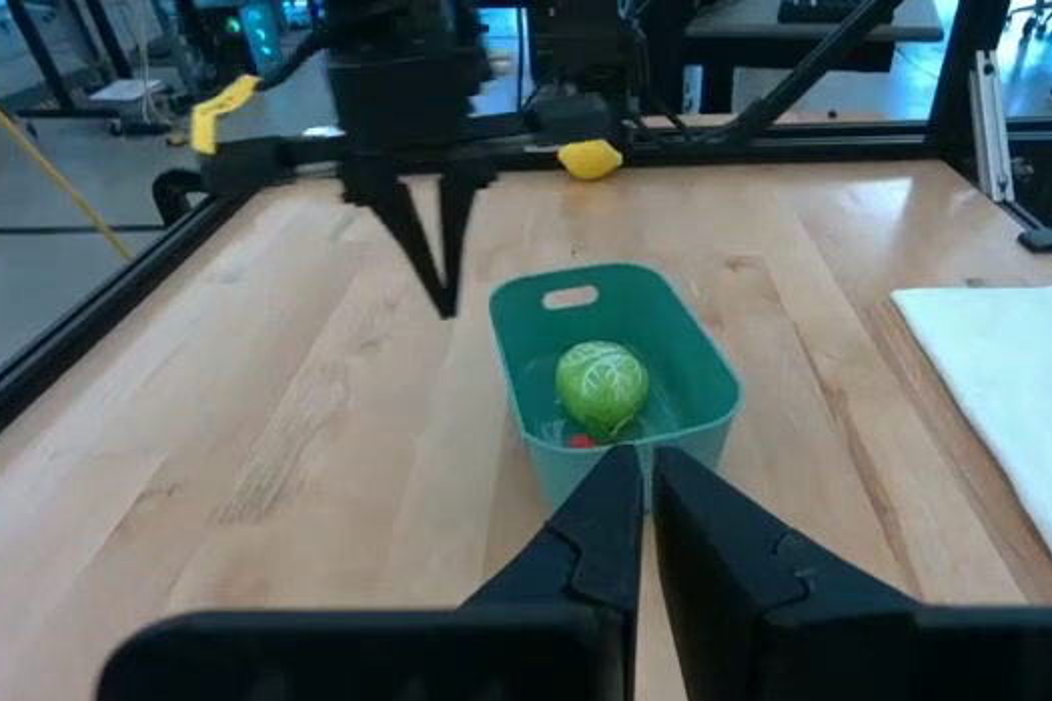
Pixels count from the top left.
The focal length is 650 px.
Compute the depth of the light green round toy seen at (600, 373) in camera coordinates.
327 mm.
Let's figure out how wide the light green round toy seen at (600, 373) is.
48 mm.
